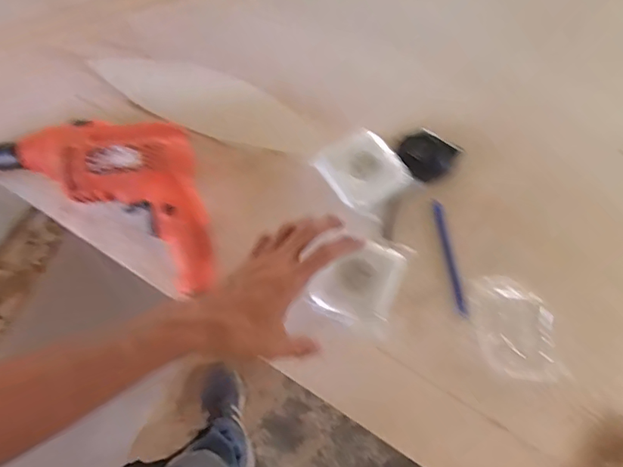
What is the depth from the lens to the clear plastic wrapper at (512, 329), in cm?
52.6
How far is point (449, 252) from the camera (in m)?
0.561
